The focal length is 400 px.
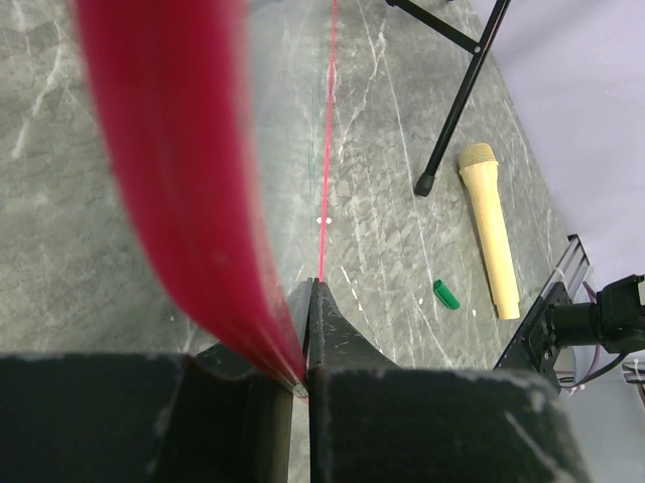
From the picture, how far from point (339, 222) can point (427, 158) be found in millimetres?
196

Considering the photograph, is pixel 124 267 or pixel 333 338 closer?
pixel 333 338

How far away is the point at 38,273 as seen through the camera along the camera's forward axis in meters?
0.211

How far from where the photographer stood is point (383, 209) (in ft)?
1.367

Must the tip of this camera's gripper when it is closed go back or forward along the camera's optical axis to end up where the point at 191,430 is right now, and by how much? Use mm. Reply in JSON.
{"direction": "back", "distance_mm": 116}

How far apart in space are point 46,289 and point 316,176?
22.7 cm

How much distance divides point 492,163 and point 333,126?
23.9cm

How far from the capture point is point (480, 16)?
0.744 meters

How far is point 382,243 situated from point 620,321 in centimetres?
37.2

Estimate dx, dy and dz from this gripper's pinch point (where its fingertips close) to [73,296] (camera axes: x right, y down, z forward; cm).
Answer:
(-13.3, 1.2, 7.0)

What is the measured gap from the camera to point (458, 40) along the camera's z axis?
0.410 m

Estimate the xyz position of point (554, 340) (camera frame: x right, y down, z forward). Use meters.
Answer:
(0.353, 0.146, 0.590)

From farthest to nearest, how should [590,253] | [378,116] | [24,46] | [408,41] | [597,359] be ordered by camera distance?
1. [590,253]
2. [597,359]
3. [408,41]
4. [378,116]
5. [24,46]

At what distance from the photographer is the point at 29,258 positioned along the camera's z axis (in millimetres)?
210

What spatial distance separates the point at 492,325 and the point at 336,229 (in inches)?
10.93

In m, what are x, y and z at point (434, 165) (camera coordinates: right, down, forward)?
(0.129, -0.089, 0.446)

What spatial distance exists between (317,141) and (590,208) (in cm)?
67.0

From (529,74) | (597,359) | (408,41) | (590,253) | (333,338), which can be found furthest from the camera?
(590,253)

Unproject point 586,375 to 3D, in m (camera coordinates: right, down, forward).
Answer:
(0.451, 0.225, 0.664)

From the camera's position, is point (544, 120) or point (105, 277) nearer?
point (105, 277)

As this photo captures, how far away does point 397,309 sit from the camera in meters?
0.395

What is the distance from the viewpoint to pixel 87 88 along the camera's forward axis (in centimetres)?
25.0

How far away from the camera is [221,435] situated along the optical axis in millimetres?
42

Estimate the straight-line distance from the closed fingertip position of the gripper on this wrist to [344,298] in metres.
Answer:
0.206

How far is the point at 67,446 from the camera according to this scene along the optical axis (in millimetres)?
31

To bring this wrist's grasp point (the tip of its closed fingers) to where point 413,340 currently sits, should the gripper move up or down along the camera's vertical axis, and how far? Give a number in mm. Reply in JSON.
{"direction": "down", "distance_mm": 80}

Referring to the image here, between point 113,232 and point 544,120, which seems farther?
point 544,120
